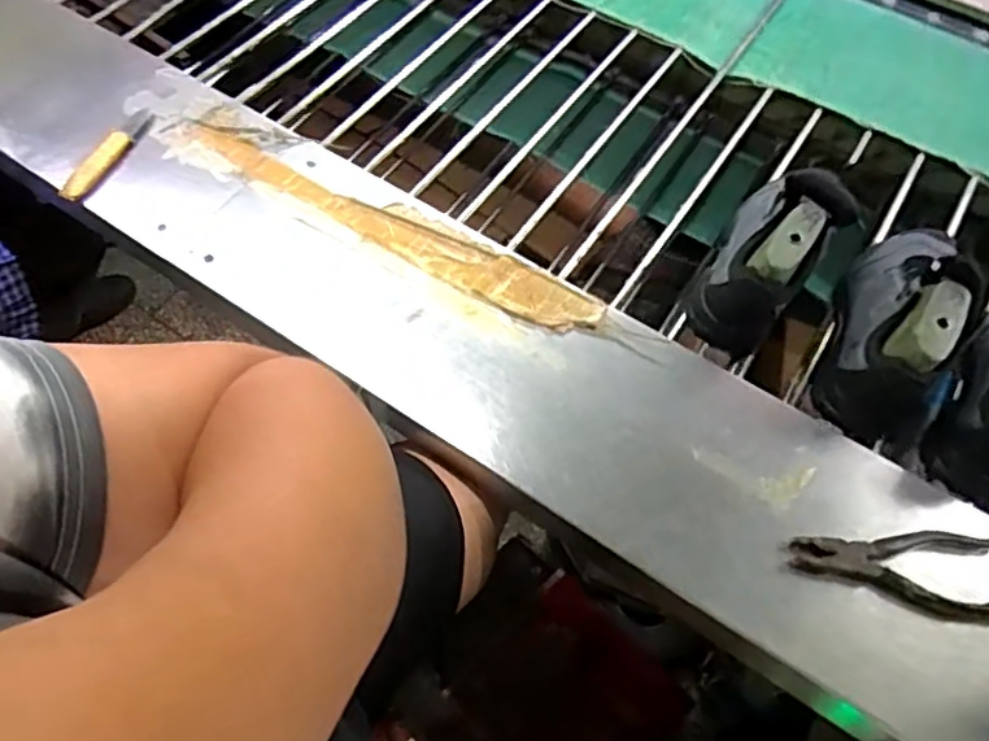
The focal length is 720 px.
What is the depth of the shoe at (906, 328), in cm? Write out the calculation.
Opposite edges: (937, 232), (847, 436)
Physical size across the line of sight: about 24.1 cm
Size in pixels = sqrt((937 - 847)^2 + (436 - 232)^2) = 223 px
Depth = focal length * physical size / size in pixels = 720 * 24.1 / 223 = 77.8 cm
